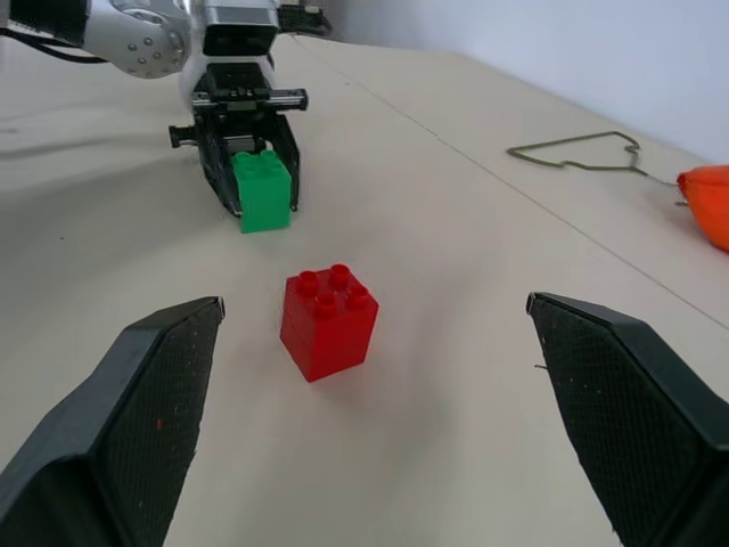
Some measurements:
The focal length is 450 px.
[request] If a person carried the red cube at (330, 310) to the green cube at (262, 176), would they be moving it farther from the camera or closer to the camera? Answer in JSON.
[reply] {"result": "farther"}
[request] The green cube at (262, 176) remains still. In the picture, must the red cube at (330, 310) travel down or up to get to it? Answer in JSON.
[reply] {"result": "up"}
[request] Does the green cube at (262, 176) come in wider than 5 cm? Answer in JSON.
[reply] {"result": false}
